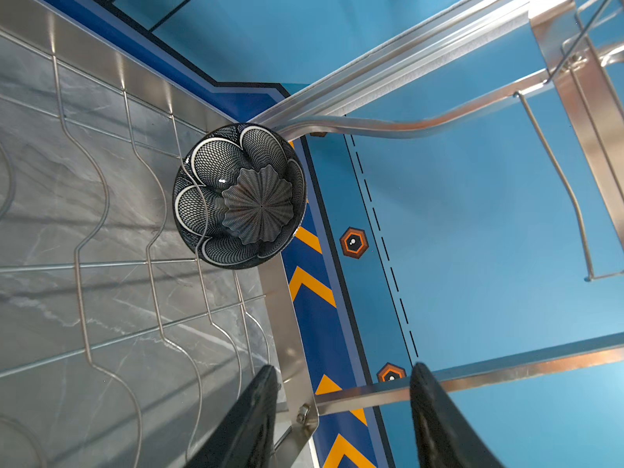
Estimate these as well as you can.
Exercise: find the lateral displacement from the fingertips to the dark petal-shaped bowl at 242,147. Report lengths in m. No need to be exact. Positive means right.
-0.10
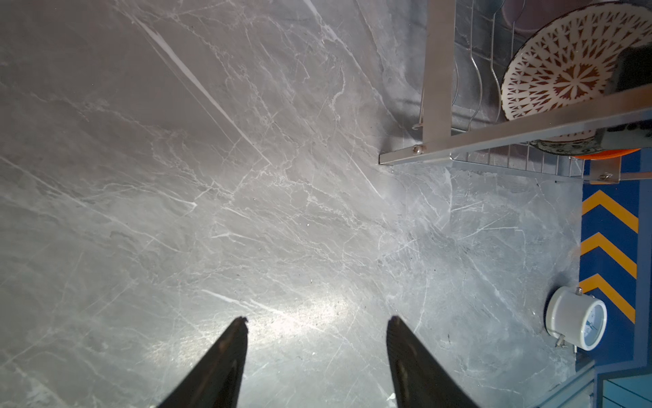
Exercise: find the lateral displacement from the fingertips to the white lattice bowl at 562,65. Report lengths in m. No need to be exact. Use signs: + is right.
+0.27
